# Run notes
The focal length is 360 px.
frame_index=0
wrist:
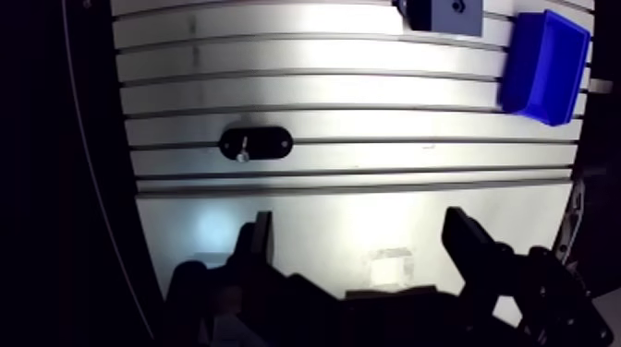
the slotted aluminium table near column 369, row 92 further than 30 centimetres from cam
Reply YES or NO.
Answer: YES
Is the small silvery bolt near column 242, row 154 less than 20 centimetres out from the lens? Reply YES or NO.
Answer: NO
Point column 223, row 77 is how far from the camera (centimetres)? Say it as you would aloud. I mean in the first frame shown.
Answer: forty-seven centimetres
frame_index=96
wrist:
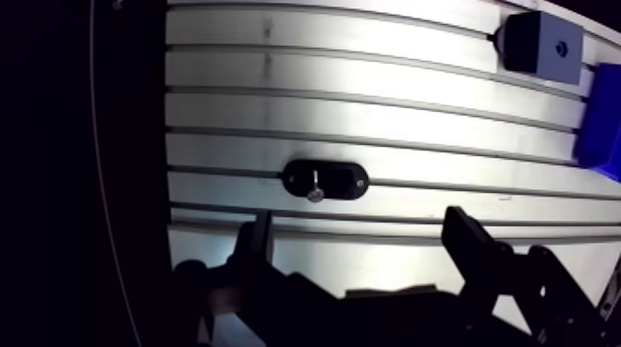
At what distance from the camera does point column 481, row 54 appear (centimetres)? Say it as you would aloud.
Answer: thirty-eight centimetres
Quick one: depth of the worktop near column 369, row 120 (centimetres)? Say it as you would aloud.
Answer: forty-one centimetres
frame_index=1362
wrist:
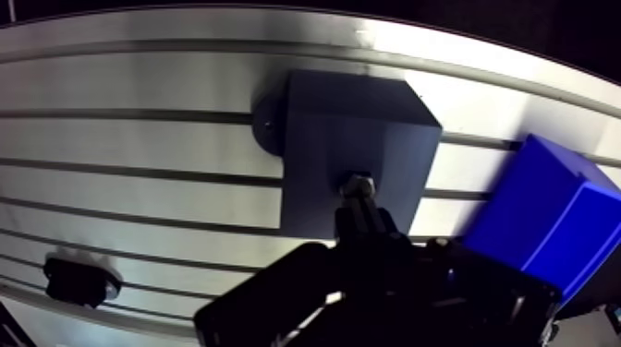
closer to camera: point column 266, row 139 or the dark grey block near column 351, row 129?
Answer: the dark grey block near column 351, row 129
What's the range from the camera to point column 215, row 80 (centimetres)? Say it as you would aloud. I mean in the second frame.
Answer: thirty-nine centimetres
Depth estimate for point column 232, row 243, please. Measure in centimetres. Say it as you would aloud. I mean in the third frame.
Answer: thirty centimetres
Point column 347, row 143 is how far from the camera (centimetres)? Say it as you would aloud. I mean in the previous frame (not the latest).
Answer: forty-two centimetres
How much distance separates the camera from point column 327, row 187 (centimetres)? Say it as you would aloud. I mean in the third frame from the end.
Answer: fifty-four centimetres
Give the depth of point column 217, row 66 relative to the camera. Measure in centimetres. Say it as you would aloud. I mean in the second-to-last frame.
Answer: thirty-nine centimetres
